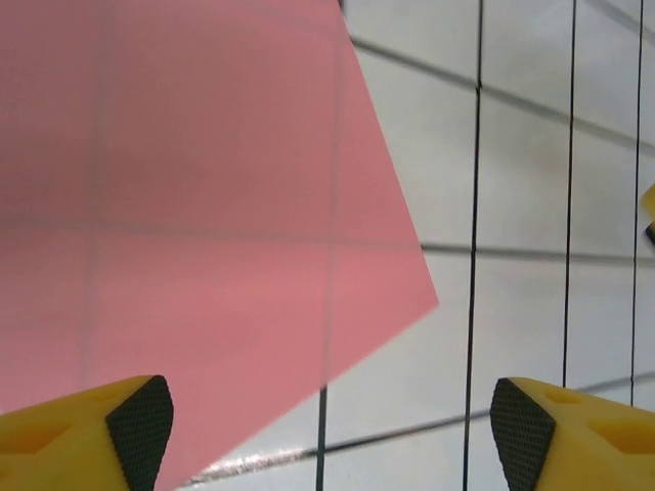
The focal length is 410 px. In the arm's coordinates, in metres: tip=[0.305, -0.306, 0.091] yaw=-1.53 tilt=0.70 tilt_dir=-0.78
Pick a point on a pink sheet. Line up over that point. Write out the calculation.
Pink sheet: at (208, 234)
Where the gripper would land: (219, 328)
Offset right in the picture ~ -0.004 m
Offset up in the picture ~ 0.039 m
Picture right, in the arm's axes = (cos(yaw), sin(yaw)) = (cos(-1.53), sin(-1.53)) = (0.041, -0.999)
Picture up, in the arm's axes = (-sin(yaw), cos(yaw)) = (0.999, 0.041)
Move = offset right * picture right + offset up * picture up = -0.004 * (0.041, -0.999) + 0.039 * (0.999, 0.041) = (0.039, 0.006) m
New position = tip + move = (0.305, -0.306) + (0.039, 0.006) = (0.344, -0.300) m
Distance to move = sqrt(0.039**2 + 0.006**2) = 0.039 m
Lined up already (within 0.02 m)? 0.039 >= 0.02, so no
